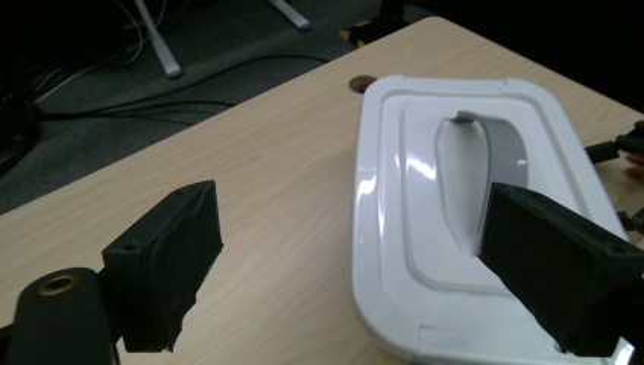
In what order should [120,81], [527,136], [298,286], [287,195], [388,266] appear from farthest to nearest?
[120,81]
[287,195]
[298,286]
[527,136]
[388,266]

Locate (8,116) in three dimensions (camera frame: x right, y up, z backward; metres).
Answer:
(-1.249, 0.264, -1.305)

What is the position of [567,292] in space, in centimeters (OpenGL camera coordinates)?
(5.1, -2.3, -6.8)

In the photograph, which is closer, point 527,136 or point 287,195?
point 527,136

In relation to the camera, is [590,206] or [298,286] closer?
[590,206]

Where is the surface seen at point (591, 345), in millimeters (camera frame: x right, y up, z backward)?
(54, -33, -66)

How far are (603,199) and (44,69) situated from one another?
2.32 meters

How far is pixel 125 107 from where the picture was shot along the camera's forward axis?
4.945 feet

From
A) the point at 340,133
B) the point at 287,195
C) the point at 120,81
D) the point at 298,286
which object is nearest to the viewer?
the point at 298,286

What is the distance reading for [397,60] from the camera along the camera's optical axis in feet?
1.83

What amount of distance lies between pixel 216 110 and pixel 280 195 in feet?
3.88

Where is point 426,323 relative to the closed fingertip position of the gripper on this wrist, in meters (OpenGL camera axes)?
(0.051, -0.075, -0.079)

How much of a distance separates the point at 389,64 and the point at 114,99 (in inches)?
58.69

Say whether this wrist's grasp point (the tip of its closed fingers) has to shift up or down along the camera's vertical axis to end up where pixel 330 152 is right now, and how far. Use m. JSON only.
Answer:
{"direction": "up", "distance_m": 0.047}

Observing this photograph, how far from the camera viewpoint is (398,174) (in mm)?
259

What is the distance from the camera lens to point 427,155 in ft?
0.90

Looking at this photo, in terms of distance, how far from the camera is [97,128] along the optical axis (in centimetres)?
142.9

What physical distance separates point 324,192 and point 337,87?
0.20m

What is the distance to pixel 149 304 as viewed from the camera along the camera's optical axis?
64 millimetres

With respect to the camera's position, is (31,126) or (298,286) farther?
(31,126)

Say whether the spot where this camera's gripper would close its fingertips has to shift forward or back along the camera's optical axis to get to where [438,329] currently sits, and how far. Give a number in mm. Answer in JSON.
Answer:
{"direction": "forward", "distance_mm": 76}

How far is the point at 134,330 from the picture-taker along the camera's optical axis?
6.6 cm

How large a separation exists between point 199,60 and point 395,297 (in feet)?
5.91

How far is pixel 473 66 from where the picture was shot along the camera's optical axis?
0.54 m

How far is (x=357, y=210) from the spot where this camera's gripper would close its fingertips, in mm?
120

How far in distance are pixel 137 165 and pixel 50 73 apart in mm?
1796

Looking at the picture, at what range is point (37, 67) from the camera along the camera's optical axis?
1720 mm
